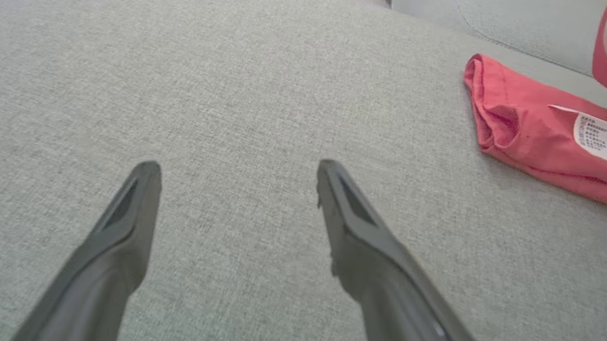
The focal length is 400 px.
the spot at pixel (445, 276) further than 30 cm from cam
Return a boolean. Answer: False
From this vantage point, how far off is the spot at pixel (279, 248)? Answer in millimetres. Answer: The depth is 177 mm.
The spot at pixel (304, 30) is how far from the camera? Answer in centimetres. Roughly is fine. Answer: About 33 cm from the camera.
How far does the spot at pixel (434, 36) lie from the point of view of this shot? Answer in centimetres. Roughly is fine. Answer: Looks like 40 cm.
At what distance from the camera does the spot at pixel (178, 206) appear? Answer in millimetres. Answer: It's roughly 175 mm from the lens.
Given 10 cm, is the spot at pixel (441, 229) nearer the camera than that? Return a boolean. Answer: False
